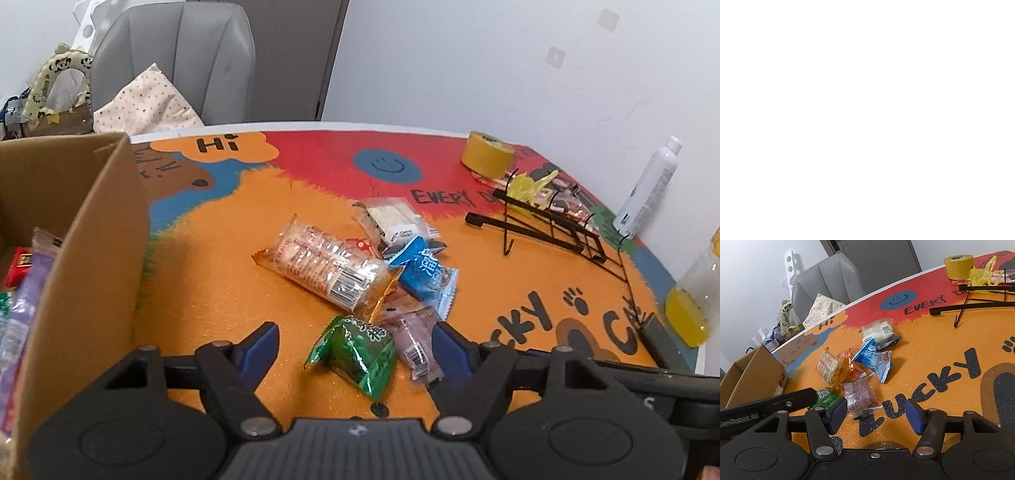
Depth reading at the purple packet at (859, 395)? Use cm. about 20.3 cm
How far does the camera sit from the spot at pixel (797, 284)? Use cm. about 96.0 cm
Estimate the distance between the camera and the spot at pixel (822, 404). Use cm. about 20.9 cm
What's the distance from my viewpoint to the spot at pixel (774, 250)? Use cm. about 139.7 cm
